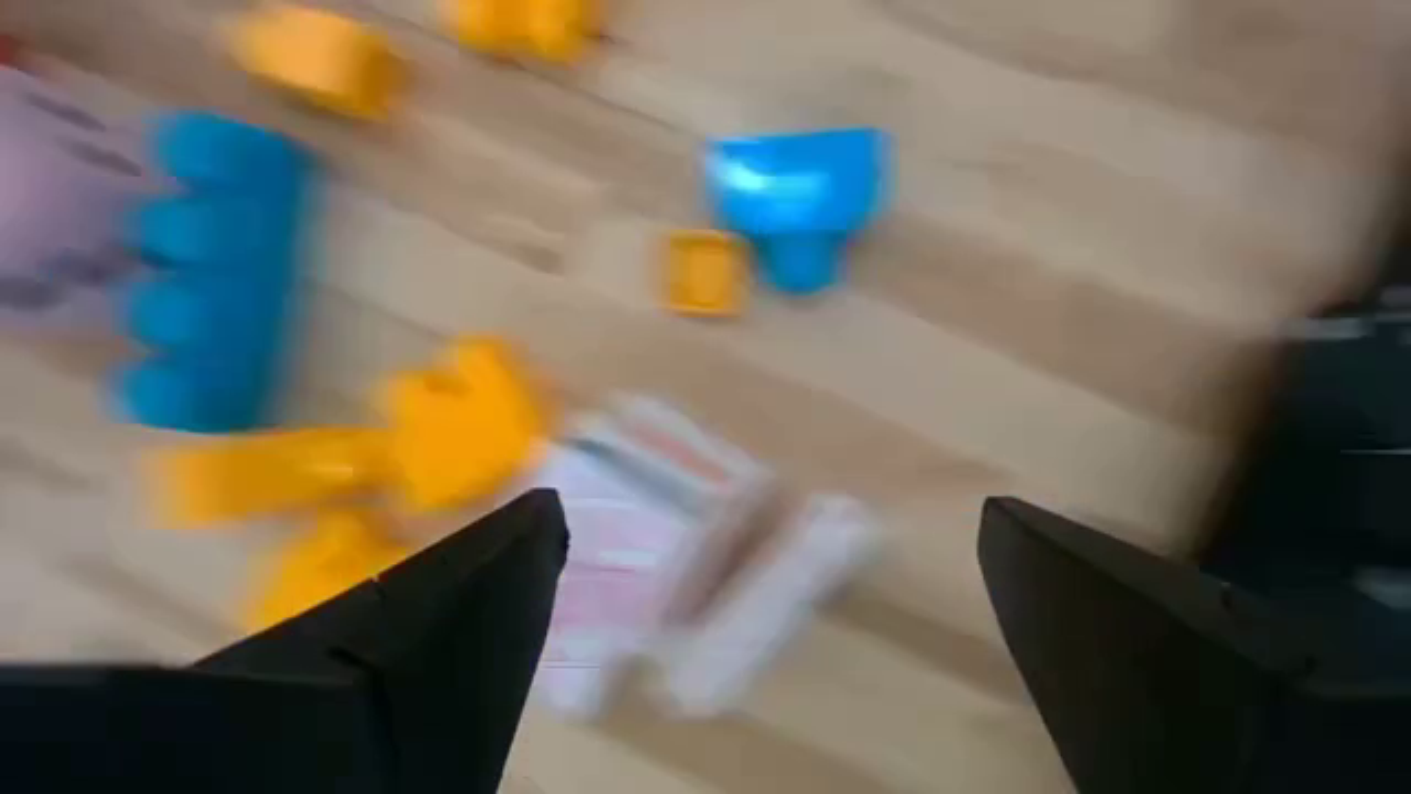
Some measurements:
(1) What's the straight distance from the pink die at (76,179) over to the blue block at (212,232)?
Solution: 58 mm
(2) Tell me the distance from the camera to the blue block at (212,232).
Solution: 278 mm
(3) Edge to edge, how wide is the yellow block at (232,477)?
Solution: 31 mm
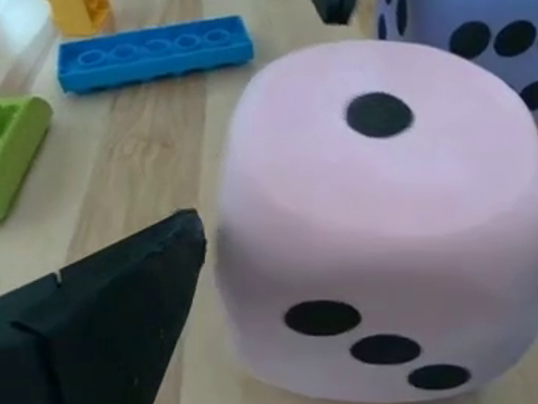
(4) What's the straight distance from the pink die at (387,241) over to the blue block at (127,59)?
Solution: 207 mm
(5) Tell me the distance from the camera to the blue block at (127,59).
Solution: 255 mm
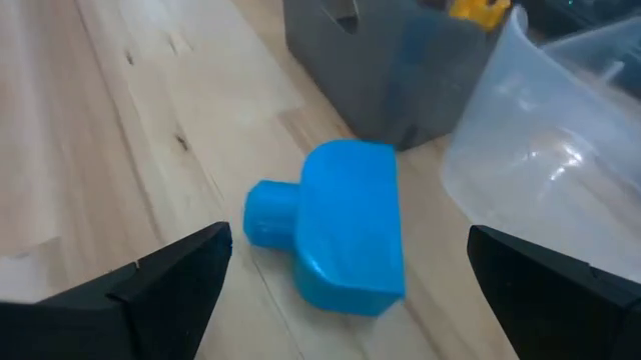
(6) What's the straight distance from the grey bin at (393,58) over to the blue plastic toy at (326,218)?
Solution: 69 mm
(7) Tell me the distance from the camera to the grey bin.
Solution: 129 mm
